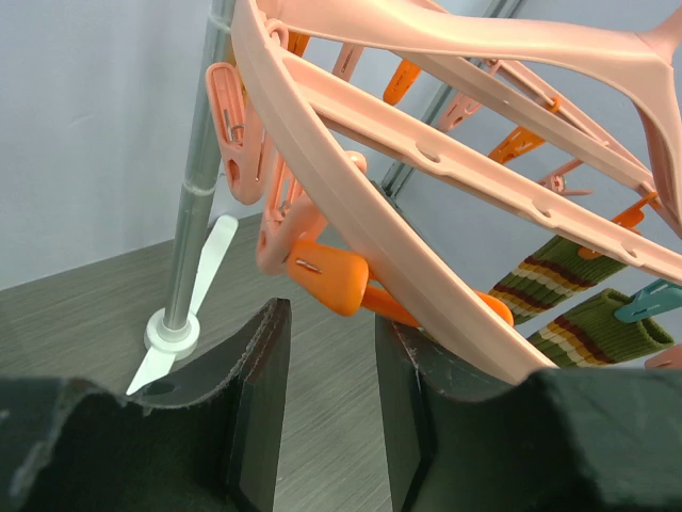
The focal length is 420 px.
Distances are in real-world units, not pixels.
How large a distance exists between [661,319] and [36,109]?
0.727 meters

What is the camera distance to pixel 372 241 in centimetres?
10.2

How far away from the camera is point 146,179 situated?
0.453 meters

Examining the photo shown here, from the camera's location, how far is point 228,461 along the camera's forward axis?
2.51 inches

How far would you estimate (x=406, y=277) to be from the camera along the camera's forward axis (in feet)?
0.330

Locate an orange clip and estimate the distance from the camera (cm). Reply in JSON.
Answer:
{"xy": [331, 284], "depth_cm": 11.0}

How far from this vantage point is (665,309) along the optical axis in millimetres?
298

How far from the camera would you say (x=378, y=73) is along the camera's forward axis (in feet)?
1.811

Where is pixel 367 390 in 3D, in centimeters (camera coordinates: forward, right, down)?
(53.6, 3.2, 17.0)

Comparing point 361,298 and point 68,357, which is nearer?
point 361,298

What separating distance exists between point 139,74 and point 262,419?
35.8cm

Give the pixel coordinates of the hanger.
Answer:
[372,118]

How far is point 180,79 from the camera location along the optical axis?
380mm

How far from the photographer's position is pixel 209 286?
540mm

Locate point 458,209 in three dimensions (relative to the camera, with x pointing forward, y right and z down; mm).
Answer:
(734, 205, -85)

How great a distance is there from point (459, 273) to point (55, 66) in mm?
656

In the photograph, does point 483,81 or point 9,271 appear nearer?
point 483,81

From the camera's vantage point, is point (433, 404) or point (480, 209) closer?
point (433, 404)

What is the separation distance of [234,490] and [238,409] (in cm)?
1.5
